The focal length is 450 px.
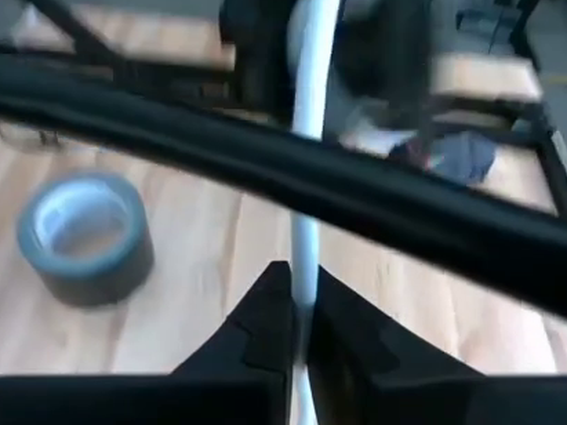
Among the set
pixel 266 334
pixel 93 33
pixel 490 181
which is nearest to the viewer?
pixel 266 334

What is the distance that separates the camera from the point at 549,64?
2.12 meters

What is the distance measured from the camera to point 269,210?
0.48 m

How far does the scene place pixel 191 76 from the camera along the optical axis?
568 mm

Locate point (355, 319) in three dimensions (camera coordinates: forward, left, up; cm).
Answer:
(7.6, -1.2, -1.8)

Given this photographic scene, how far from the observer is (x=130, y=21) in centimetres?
64.4

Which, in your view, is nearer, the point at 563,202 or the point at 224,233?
the point at 224,233

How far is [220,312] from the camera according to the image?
410 mm

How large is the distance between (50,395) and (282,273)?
0.07 metres

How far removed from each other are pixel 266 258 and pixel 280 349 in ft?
1.26

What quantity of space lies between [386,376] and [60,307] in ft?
1.32

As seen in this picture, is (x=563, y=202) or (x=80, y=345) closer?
(x=80, y=345)

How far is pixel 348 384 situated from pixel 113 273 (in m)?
0.33

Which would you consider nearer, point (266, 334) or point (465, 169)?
point (266, 334)

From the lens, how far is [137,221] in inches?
14.58

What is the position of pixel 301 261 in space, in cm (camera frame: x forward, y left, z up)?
(8.9, -0.3, -1.0)

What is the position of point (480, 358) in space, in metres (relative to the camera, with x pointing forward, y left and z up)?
(0.418, -0.178, -0.132)

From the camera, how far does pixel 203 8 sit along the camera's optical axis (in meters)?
2.02

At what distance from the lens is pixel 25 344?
0.37 metres

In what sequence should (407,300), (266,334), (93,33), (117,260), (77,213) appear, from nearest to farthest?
1. (266,334)
2. (117,260)
3. (77,213)
4. (407,300)
5. (93,33)

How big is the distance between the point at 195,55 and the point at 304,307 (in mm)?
591

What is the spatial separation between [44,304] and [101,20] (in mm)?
449

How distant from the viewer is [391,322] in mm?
75
